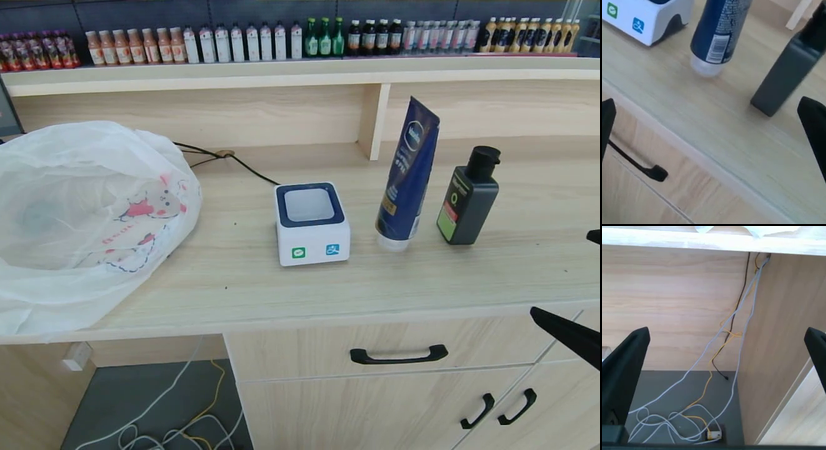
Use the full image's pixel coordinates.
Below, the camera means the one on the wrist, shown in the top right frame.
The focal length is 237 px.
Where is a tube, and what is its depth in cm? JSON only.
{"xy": [722, 25], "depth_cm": 25.5}
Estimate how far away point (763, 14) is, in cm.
49.2
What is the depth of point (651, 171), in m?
0.307
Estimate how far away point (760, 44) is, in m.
0.413
